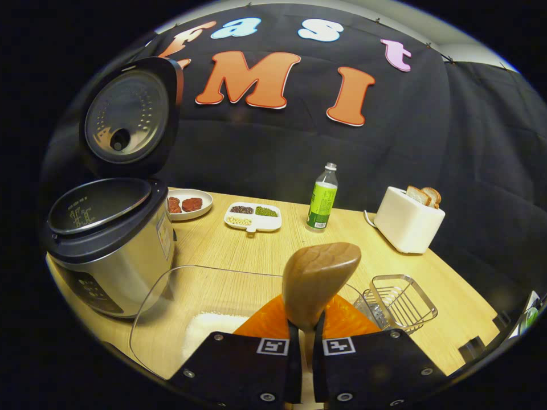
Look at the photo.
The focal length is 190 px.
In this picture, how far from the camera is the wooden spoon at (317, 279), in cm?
7.2
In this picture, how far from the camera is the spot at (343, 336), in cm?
6.7
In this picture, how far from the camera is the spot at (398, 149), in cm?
61.6
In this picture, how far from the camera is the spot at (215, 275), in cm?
28.8
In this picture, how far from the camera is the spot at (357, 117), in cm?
57.9
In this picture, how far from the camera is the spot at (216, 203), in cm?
62.5
